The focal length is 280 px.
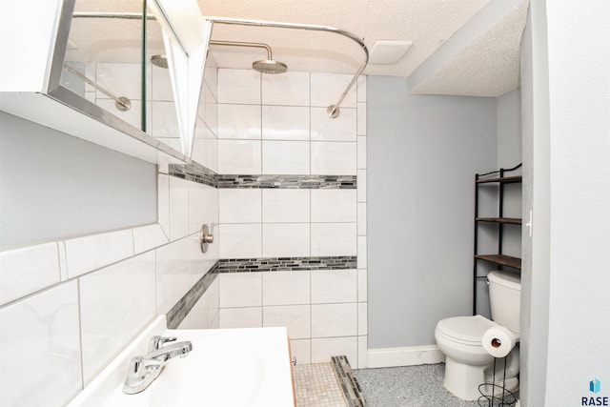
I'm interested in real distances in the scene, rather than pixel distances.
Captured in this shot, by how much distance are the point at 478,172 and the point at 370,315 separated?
1.45m

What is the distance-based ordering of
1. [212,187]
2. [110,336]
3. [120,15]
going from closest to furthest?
[120,15] < [110,336] < [212,187]

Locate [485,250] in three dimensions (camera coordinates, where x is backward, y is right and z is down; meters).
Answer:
(-2.26, 1.47, 0.38)

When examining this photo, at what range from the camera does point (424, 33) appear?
1614 mm

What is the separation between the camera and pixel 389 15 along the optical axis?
56.7 inches

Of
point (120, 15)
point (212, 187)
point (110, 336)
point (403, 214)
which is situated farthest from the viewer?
point (403, 214)

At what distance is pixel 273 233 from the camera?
210cm

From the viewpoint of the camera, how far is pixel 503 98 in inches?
87.4

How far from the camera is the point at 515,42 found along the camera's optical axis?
1494mm

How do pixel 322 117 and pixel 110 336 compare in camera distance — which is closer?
pixel 110 336

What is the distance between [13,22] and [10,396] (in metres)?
0.55

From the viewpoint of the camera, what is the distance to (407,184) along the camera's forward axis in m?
2.21

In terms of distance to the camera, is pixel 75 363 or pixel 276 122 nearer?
pixel 75 363

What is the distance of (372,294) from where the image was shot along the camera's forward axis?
2172 millimetres

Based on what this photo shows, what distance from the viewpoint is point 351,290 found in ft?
7.05

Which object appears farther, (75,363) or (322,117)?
(322,117)

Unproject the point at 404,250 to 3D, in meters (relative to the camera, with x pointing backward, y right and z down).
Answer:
(-2.20, 0.79, 0.37)

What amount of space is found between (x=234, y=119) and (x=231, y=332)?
4.95ft

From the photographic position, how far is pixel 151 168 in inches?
37.8

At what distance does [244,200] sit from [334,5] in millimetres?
1323

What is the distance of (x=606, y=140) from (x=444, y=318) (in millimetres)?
1905

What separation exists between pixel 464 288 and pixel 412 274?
1.52ft

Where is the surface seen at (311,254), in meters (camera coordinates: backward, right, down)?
(-2.12, 0.05, 0.39)
